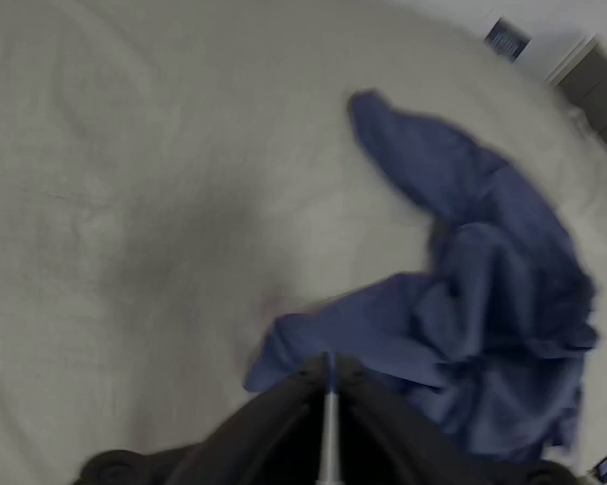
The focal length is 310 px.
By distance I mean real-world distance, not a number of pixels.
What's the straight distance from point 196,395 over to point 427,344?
Roughly 16.8 cm
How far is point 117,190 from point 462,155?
Roughly 34.7 cm
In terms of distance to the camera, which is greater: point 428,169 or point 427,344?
Point 428,169
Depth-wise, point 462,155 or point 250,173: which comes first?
Point 250,173
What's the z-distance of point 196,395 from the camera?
Roughly 17.6 cm
